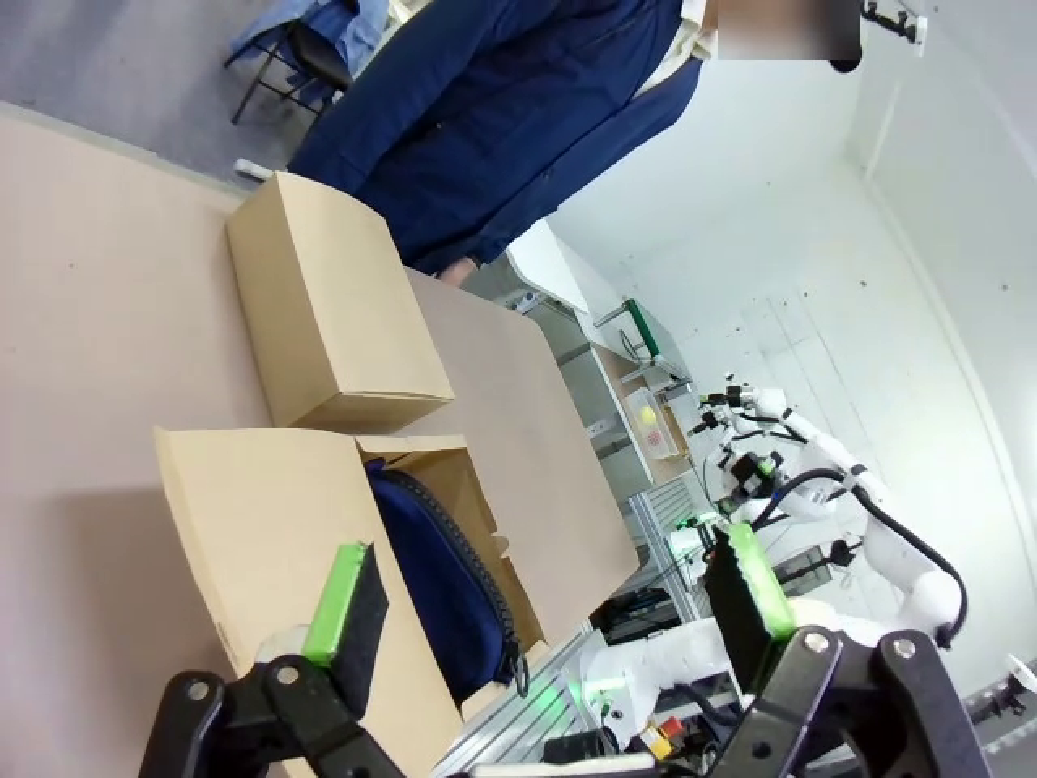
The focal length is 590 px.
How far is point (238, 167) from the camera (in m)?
1.74
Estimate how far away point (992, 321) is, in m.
2.52
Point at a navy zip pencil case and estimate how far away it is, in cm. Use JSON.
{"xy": [439, 574], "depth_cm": 46.1}
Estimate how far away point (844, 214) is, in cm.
319.5
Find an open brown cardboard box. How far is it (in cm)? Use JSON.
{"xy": [284, 537], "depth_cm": 32.4}
